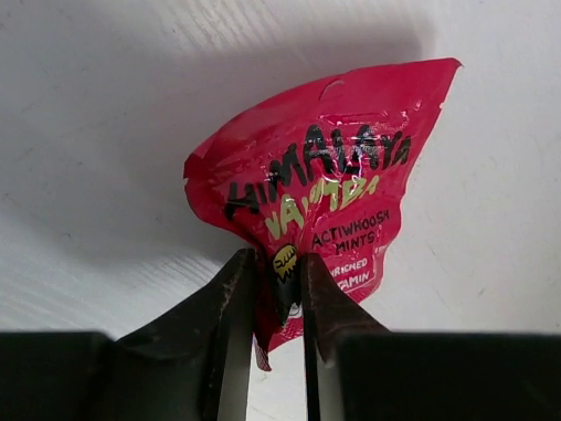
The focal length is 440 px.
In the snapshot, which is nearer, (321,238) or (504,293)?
(321,238)

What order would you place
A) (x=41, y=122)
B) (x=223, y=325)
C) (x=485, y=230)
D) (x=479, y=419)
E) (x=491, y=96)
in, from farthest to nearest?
(x=485, y=230)
(x=491, y=96)
(x=41, y=122)
(x=223, y=325)
(x=479, y=419)

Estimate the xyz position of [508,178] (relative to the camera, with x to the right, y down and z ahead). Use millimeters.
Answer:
(101, -14, 187)

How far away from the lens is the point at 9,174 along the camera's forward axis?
4.34 inches

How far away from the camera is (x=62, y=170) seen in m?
0.115

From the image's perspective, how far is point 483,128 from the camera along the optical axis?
0.165 m

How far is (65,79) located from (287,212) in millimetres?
65

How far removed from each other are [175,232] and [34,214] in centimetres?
3.9

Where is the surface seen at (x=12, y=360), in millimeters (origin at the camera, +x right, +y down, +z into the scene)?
(-20, 11, 33)

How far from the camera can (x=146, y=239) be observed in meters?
0.134

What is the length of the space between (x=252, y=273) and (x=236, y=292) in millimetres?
22

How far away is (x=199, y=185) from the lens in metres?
0.115

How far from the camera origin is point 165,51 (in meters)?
0.109

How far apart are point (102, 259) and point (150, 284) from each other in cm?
1.9

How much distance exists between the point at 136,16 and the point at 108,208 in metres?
0.052

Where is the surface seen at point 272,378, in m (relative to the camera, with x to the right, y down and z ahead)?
(-0.004, 0.076, 0.195)

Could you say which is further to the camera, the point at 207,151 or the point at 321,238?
the point at 321,238

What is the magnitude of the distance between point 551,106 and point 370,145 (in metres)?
0.101

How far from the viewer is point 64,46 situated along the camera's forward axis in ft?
0.331

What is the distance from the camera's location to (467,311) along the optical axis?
0.759ft

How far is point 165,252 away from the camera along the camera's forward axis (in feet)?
0.458

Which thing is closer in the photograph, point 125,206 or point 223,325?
point 223,325

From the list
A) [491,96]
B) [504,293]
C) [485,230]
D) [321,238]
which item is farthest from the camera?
[504,293]
